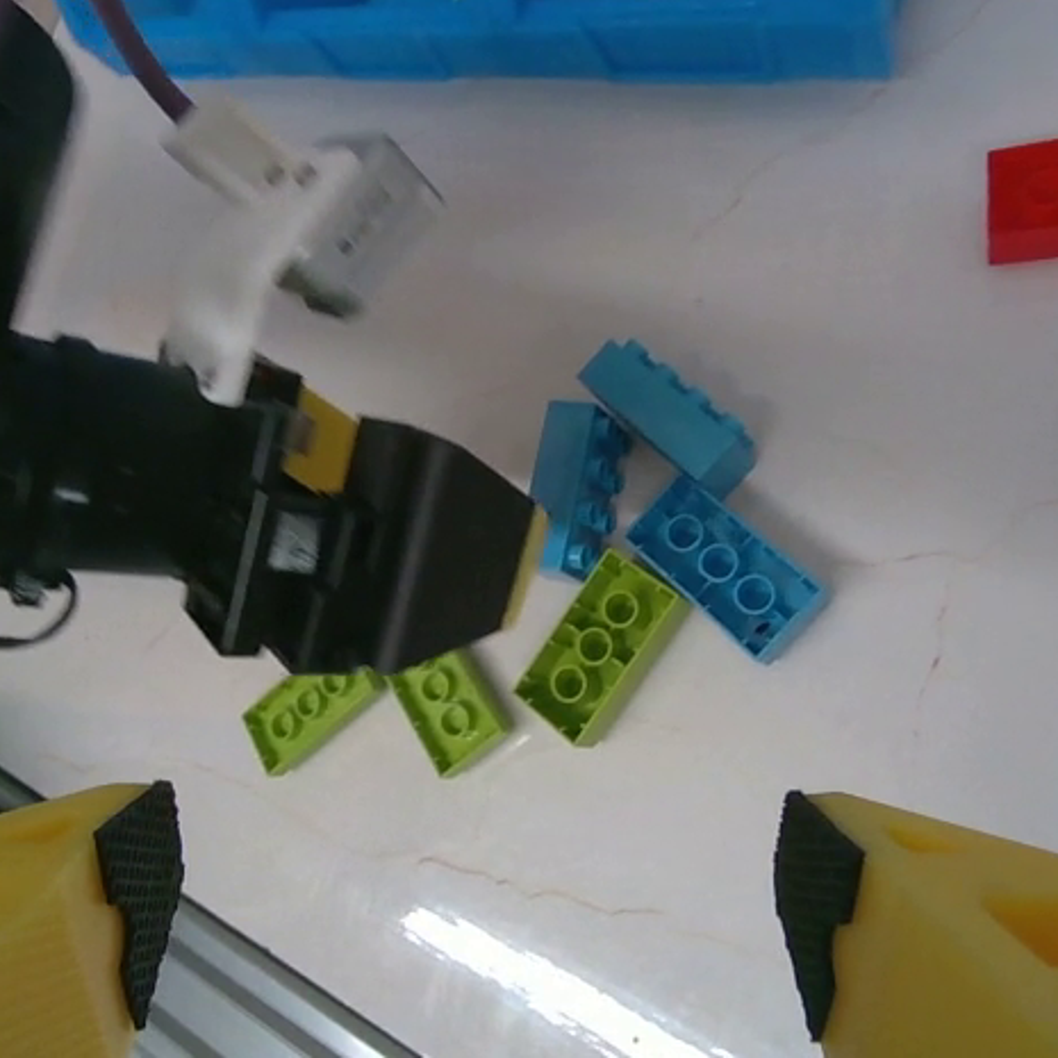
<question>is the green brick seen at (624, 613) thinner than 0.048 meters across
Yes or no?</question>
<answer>Yes</answer>
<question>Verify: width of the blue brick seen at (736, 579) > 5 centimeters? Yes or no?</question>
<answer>No</answer>
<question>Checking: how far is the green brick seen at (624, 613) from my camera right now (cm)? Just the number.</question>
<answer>32.2</answer>
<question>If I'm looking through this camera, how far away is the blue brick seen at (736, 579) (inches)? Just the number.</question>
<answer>11.8</answer>
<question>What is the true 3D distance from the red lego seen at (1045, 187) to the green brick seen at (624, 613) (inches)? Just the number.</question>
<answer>7.5</answer>
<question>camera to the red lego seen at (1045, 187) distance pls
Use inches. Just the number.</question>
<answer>10.8</answer>
